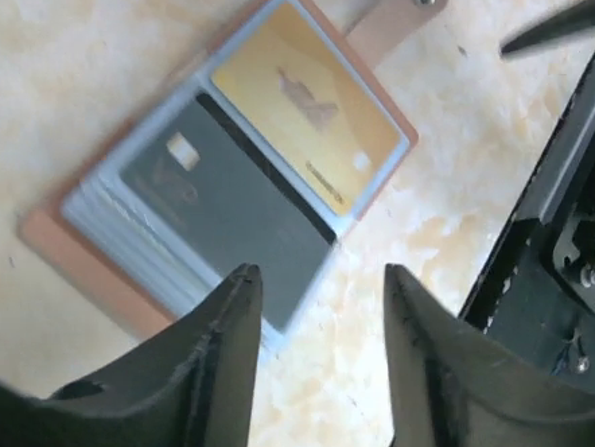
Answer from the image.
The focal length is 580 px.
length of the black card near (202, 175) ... 3 in
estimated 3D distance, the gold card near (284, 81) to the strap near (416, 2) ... 3 in
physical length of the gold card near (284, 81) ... 3 in
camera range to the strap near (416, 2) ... 11 in
